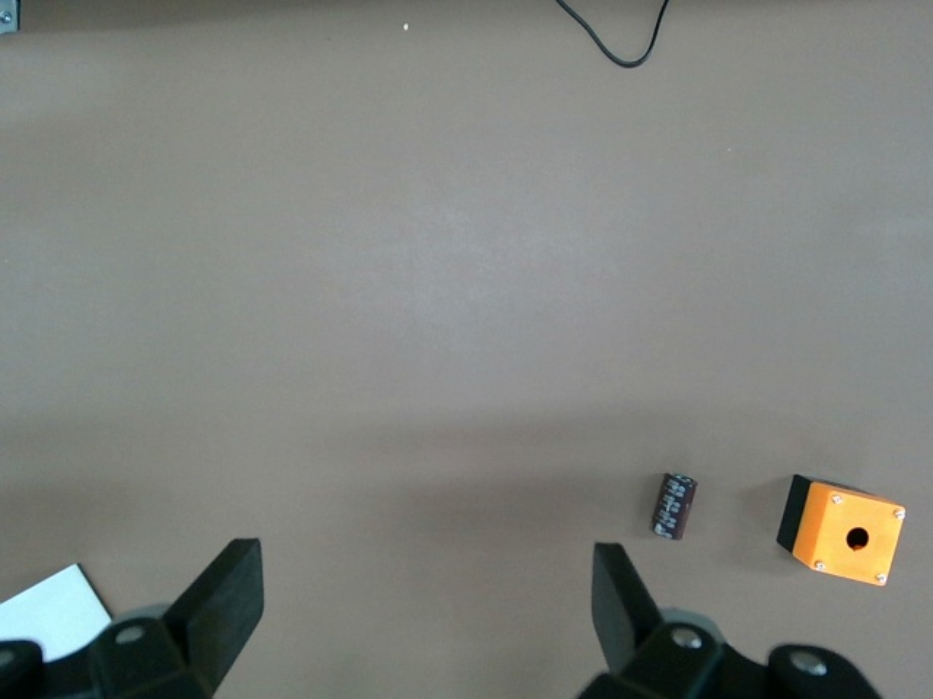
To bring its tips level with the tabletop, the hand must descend 0.426 m.
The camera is 0.586 m above the tabletop.
